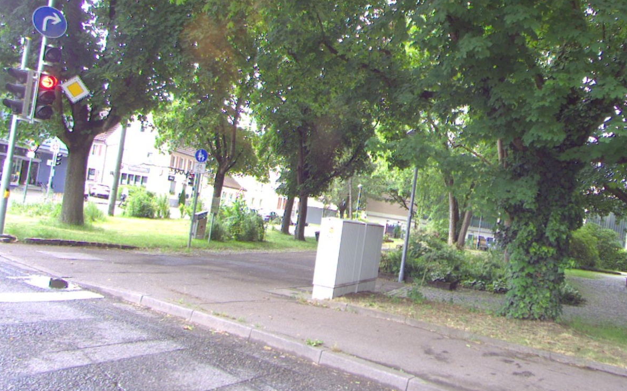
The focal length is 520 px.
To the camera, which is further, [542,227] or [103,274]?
[103,274]

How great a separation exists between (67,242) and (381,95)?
7.85 meters

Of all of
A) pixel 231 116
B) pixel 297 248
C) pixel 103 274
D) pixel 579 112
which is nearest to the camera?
pixel 579 112

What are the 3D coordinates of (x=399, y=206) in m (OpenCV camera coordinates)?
(11.98, 1.45, 71.35)

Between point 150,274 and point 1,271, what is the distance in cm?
219

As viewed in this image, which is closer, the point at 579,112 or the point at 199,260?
the point at 579,112

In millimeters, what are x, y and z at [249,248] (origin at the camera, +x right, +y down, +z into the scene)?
(-2255, 1885, 19473)

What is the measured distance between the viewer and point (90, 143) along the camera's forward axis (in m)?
17.0

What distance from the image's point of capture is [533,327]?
785cm

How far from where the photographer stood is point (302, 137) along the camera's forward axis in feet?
90.2

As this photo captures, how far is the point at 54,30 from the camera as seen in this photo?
11617 millimetres

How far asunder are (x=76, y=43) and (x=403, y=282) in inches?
452

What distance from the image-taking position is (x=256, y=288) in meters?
9.74

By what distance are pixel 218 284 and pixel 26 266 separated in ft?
9.69

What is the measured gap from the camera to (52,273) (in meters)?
8.82

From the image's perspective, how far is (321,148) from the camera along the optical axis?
2588cm

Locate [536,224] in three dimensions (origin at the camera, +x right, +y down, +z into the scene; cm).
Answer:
(368, 46, 822)

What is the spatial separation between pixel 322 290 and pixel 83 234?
31.5ft

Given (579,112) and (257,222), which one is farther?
(257,222)

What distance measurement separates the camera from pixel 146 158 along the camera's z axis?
6216 cm

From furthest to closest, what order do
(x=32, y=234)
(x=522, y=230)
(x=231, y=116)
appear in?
1. (x=231, y=116)
2. (x=32, y=234)
3. (x=522, y=230)

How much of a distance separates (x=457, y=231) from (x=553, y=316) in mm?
34632

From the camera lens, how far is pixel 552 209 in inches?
320
